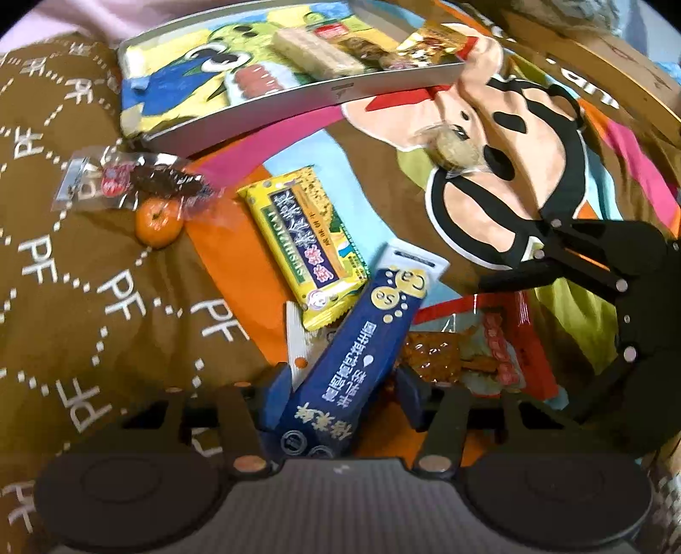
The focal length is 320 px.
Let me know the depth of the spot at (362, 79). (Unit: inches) Approximately 9.1 in
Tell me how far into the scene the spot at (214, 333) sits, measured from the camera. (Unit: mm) Approximately 162 mm
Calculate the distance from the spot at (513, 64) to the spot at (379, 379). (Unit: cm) Approximately 46.0 cm
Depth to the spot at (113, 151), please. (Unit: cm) Approximately 17.9 cm
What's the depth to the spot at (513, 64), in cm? Approximately 30.8 cm
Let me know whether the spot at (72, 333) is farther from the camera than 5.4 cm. Yes
